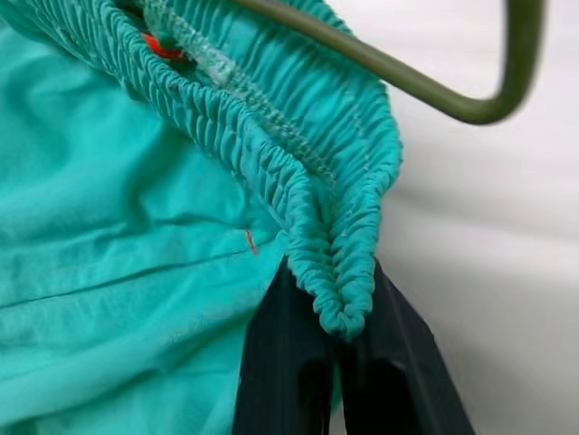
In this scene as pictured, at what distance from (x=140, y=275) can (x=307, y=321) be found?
0.064 metres

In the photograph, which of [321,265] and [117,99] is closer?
[321,265]

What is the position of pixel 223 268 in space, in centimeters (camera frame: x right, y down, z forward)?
(-1.8, 1.5, 10.3)

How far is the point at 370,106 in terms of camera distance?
0.289 ft

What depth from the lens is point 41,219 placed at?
0.112 m

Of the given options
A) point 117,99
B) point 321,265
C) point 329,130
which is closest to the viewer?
point 321,265

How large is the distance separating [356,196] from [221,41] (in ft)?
0.206

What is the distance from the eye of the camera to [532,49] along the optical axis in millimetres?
52

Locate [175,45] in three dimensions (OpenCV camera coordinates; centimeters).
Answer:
(-3.4, -5.4, 11.1)

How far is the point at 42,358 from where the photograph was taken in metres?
0.102

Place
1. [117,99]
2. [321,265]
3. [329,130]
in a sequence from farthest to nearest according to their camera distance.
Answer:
[117,99]
[329,130]
[321,265]

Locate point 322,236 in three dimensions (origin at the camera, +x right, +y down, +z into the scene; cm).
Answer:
(0.8, 0.4, 7.5)

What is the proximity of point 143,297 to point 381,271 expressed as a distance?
70 mm

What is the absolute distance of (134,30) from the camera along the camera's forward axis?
0.108m

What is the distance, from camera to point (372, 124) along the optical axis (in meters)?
0.087

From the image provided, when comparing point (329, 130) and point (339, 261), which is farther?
point (329, 130)

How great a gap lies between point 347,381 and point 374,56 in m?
0.061

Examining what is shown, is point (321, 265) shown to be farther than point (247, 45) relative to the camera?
No

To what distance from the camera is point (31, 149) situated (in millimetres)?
126

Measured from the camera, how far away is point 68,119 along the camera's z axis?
0.421 ft

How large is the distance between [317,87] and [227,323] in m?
0.067

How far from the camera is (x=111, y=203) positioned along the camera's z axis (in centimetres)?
11.1
